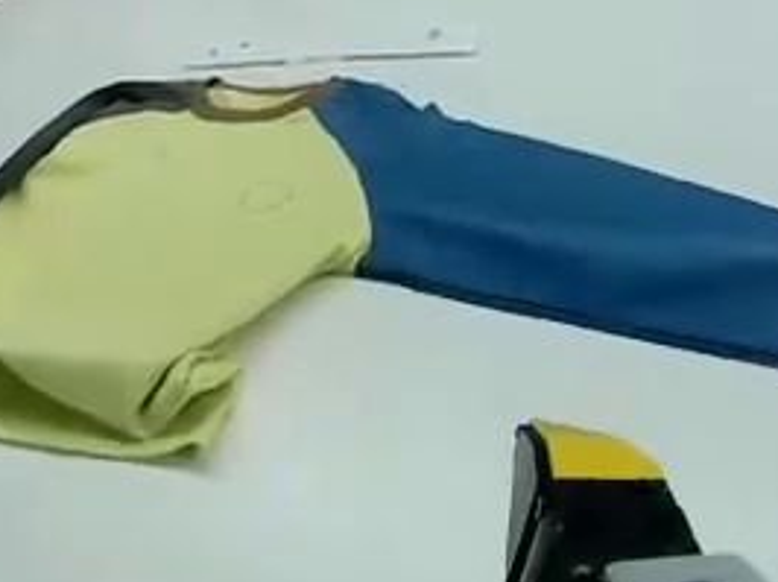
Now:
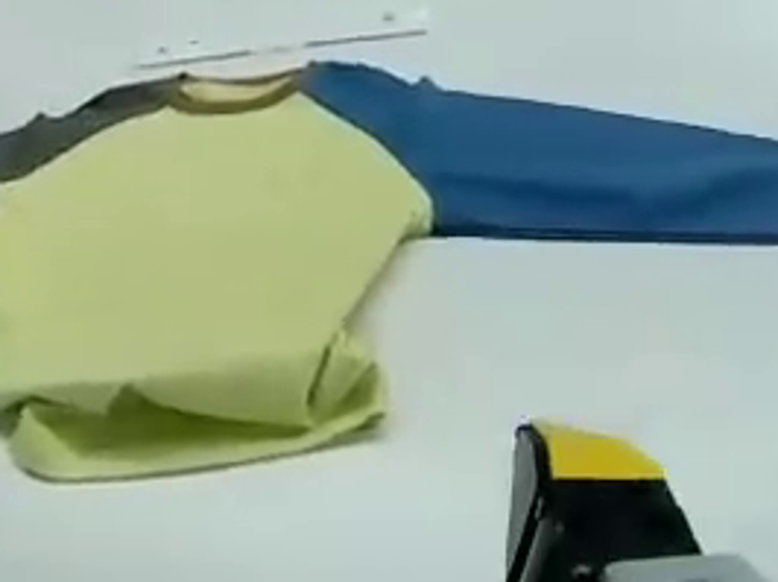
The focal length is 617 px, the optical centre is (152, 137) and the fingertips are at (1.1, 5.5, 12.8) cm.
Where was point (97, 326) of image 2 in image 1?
[18, 304]
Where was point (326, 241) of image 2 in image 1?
[246, 261]
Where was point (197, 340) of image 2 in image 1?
[75, 330]
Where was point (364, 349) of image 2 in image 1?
[212, 377]
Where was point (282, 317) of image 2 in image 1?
[154, 325]
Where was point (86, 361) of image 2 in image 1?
out of view
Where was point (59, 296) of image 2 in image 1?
[12, 274]
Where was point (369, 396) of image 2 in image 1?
[194, 425]
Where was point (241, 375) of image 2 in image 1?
[89, 370]
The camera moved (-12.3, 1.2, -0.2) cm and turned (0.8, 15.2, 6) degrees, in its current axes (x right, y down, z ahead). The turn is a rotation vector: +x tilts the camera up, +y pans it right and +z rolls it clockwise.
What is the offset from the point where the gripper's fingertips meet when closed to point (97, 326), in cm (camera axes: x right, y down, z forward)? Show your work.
Same point in image 1: (18, 304)
Lens distortion: small
Corrected for the turn = (18, 304) rotated by (-0.8, -15.2, -6) degrees = (-148, 354)
Shift in x = -148 - 97 = -245 px
Pixels from centre = -148 - 152 = -300 px
Depth = (focal length * move right - pixels from centre * move ahead) / shift = (617 * (-12.3) - (-300) * (-0.2)) / (-245) = (-7589.1 - 60) / (-245) = -7649.1 / (-245) = 31.2 cm
Right of the camera: about -2.8 cm
Down from the camera: about 9.9 cm
Offset = (right, down, depth) - fingertips = (-2.8, 9.9, 31.2) - (1.1, 5.5, 12.8) = (-3.9, 4.4, 18.4) cm
Between the fingers? no
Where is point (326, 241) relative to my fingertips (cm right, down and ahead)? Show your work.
Same point in image 1: (246, 261)
Lens distortion: small
Corrected for the turn = (246, 261) rotated by (-0.8, -15.2, -6) degrees = (95, 267)
Shift in x = 95 - 326 = -231 px
Pixels from centre = 95 - 152 = -57 px
Depth = (focal length * move right - pixels from centre * move ahead) / shift = (617 * (-12.3) - (-57) * (-0.2)) / (-231) = (-7589.1 - 11.4) / (-231) = -7600.5 / (-231) = 32.9 cm
Right of the camera: about 9.6 cm
Down from the camera: about 5.7 cm
Offset = (right, down, depth) - fingertips = (9.6, 5.7, 32.9) - (1.1, 5.5, 12.8) = (8.5, 0.2, 20.1) cm
Between the fingers? no
